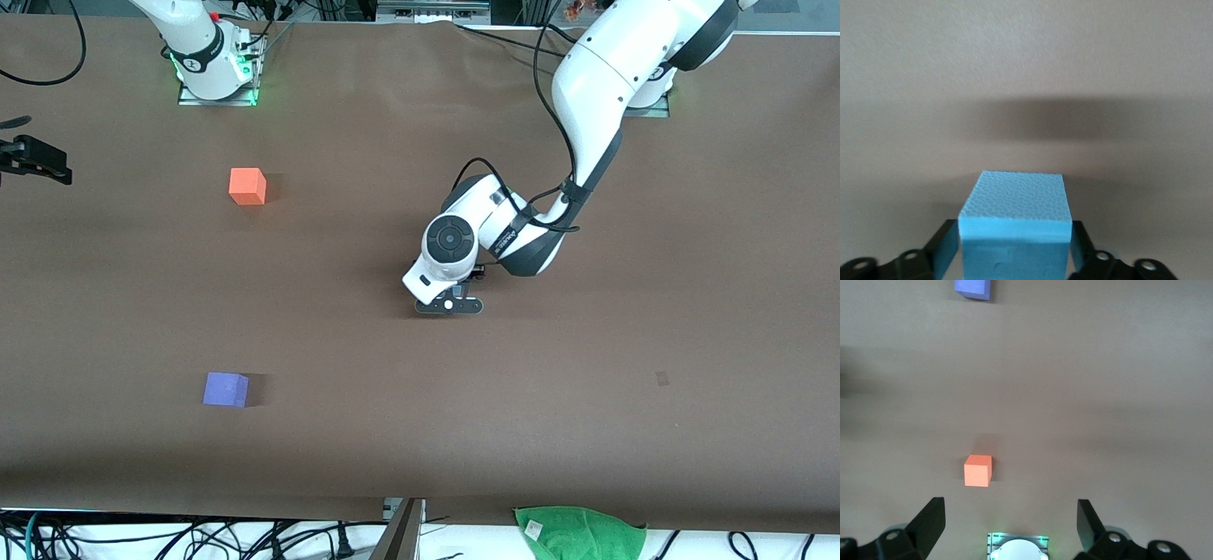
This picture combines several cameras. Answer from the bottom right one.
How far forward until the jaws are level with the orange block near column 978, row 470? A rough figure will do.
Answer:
About 16 inches.
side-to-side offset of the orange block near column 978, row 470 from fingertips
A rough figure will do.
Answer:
Left 4 inches.
